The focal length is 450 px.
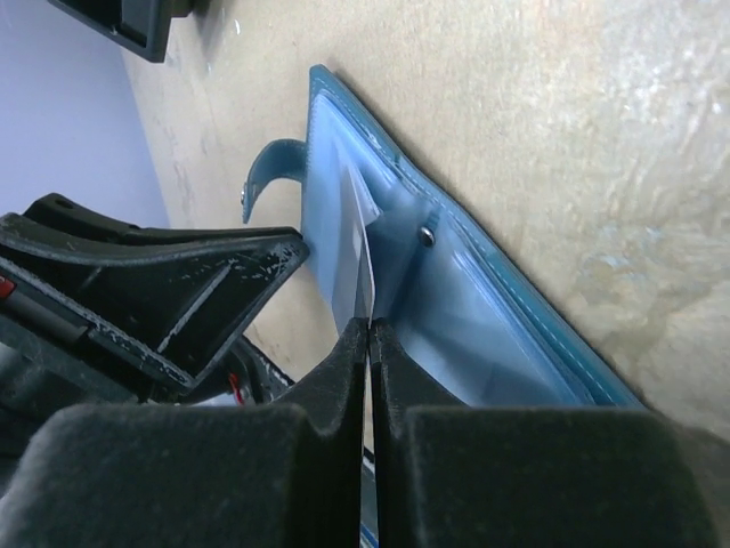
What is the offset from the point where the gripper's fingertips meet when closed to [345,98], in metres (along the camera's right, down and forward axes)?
(-0.008, -0.078, 0.003)

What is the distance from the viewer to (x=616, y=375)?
102mm

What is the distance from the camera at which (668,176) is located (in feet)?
0.266

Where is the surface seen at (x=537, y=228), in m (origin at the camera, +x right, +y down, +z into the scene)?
(0.040, -0.013, 0.110)

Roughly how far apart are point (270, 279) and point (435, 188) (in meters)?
0.104

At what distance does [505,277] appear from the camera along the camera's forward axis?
0.378 feet

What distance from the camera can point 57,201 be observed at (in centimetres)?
20.7

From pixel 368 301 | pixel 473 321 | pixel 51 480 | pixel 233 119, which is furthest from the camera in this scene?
pixel 233 119

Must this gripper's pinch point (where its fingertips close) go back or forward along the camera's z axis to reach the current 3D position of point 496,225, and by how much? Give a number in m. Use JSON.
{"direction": "back", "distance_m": 0.029}

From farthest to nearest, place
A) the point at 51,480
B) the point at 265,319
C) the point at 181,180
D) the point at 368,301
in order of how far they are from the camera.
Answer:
the point at 181,180, the point at 265,319, the point at 368,301, the point at 51,480

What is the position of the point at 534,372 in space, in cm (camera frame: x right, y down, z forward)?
(4.0, 2.3, 11.1)

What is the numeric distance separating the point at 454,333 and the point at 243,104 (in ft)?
0.648

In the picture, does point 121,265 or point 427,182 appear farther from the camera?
point 121,265

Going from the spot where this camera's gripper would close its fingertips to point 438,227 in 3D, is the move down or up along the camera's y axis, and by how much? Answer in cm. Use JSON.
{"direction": "up", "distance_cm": 3.1}

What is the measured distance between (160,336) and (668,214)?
18.7 cm

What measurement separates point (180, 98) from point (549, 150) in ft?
1.231

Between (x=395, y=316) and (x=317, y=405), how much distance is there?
0.086 metres

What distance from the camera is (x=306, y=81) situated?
187 mm

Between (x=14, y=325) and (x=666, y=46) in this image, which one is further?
(x=14, y=325)

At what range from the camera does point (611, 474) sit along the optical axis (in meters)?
0.031

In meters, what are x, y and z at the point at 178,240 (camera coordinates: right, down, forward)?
(-0.092, -0.019, 0.210)

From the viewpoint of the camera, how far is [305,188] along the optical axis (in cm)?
19.0

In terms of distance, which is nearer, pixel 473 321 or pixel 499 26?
pixel 499 26

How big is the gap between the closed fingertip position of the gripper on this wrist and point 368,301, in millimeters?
10

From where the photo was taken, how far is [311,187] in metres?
0.183

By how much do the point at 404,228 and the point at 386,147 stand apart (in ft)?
0.086

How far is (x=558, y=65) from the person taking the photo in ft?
0.305
